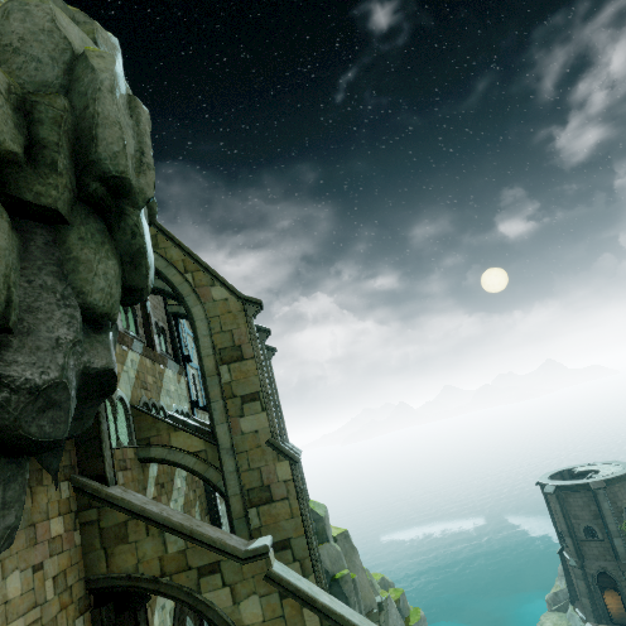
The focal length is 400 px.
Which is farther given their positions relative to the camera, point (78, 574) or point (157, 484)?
point (157, 484)

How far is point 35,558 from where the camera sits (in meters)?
8.25

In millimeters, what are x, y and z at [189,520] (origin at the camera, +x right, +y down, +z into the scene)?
(-3283, 5585, 10423)

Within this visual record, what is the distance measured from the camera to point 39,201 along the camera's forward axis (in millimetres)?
8682

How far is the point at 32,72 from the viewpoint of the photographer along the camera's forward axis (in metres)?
10.0

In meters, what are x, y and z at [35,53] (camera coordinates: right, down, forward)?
(-6.44, -5.95, 10.19)

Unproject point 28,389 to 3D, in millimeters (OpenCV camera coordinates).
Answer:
(-5333, 1479, 7645)

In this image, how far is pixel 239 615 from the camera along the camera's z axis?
9.42 m

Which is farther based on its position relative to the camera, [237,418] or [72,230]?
[237,418]

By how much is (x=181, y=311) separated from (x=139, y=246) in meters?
15.2

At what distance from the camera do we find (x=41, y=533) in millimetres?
8611

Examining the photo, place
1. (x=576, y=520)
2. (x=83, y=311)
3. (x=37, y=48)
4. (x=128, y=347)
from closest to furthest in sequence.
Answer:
(x=83, y=311) < (x=37, y=48) < (x=128, y=347) < (x=576, y=520)

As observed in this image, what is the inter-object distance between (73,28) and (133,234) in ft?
18.2

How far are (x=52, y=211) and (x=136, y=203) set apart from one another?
1.93 meters

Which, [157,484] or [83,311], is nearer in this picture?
[83,311]

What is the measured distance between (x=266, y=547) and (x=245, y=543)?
0.94 meters

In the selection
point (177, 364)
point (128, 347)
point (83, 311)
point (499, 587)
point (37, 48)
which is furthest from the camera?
point (499, 587)

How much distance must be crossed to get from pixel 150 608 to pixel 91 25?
17612mm

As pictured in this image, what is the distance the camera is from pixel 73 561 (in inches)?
370

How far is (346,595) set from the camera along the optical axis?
18.5 m

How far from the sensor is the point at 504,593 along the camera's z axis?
2250 inches

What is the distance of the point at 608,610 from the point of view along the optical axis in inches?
1107

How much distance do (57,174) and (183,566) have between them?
9.48 meters
